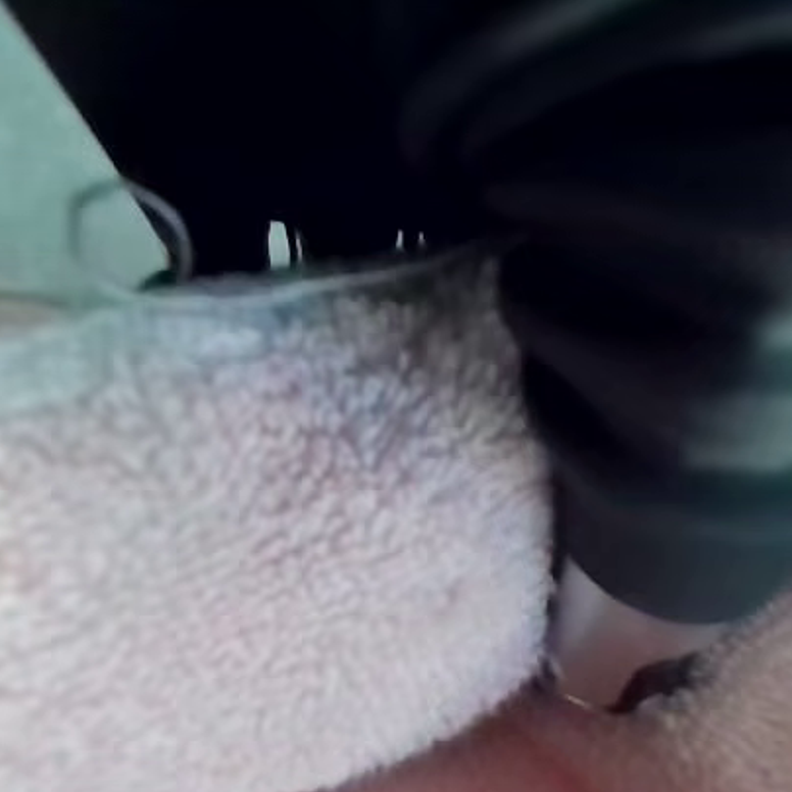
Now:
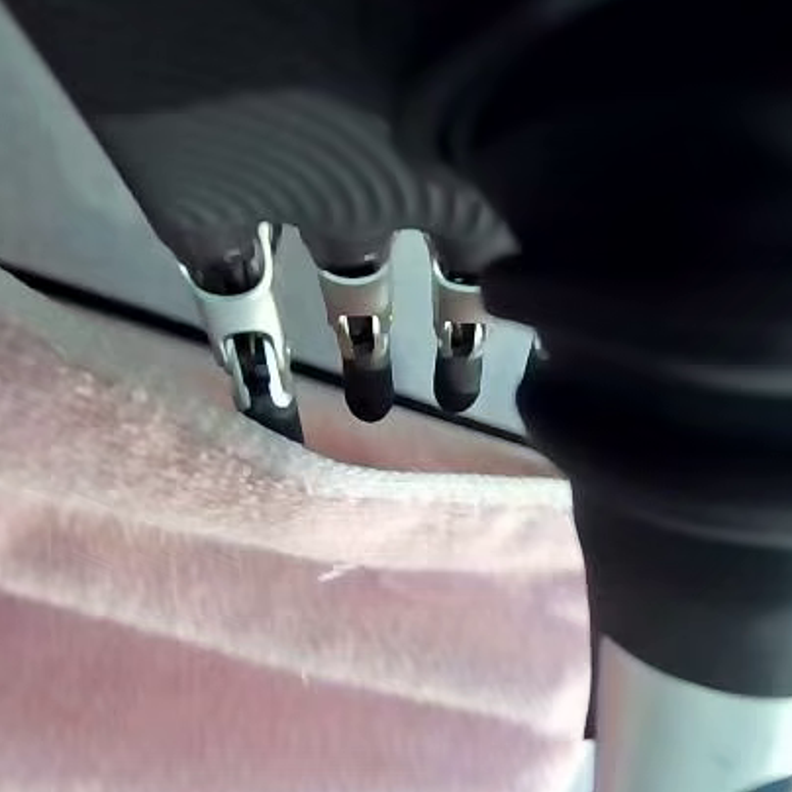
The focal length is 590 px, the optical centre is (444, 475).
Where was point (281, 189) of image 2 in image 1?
moved
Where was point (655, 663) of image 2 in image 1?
on the gripper
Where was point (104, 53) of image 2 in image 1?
on the gripper
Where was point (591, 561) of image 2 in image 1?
on the gripper
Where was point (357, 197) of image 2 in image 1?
moved
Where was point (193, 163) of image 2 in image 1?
moved
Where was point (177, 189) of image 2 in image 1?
moved
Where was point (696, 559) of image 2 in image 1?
on the gripper
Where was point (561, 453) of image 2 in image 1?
on the gripper
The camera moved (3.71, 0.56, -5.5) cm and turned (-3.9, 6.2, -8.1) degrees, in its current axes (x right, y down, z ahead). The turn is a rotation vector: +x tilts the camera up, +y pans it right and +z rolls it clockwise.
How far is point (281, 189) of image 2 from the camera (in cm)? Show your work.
In image 1: it moved, so can't triangulate
Depth: about 8.0 cm
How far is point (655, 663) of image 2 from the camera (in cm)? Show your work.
In image 1: it moves with the camera, so can't triangulate
Depth: about 6.9 cm
